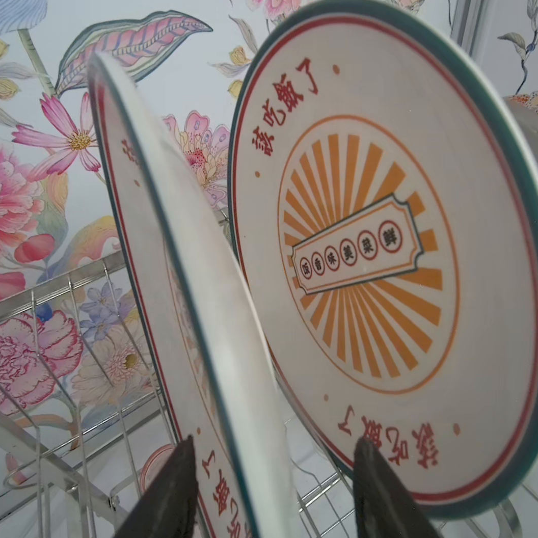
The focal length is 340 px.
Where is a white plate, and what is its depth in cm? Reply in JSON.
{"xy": [400, 251], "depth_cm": 13.5}
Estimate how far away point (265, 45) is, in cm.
15.4
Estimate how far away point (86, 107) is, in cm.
33.5
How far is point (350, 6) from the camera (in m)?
0.107
